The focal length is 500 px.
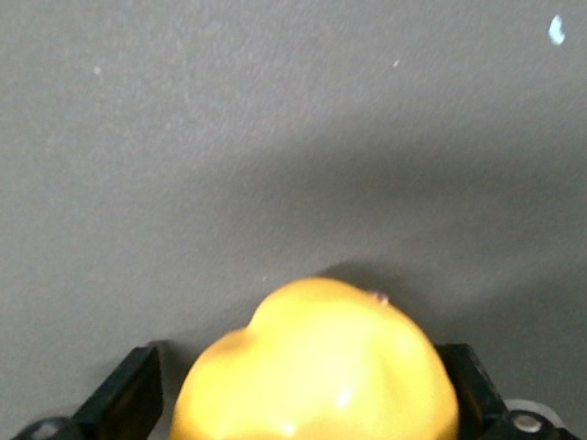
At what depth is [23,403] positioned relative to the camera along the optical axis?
16.6 centimetres

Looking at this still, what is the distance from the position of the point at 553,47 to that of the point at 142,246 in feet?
0.429

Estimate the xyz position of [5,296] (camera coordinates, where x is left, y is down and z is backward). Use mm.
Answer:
(88, 23, -160)

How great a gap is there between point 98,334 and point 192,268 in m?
0.037

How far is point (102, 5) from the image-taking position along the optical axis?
140 mm

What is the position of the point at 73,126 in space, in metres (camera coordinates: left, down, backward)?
(0.064, -0.027, -0.148)

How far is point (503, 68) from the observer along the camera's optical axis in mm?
130

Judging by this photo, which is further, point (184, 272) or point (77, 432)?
point (184, 272)

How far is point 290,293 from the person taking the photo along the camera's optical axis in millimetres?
132

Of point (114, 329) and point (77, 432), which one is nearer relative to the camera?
point (77, 432)

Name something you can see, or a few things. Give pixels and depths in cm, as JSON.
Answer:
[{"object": "potato", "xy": [313, 390], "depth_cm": 11.6}]

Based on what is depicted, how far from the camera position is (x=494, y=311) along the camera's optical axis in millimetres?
143

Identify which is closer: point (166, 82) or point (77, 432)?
point (77, 432)

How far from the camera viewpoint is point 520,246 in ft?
0.454

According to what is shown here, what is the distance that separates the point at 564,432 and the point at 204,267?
10.2 cm

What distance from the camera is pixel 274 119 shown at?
0.460ft

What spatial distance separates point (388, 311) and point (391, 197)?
1.33 inches

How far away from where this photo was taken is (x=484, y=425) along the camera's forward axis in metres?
0.114
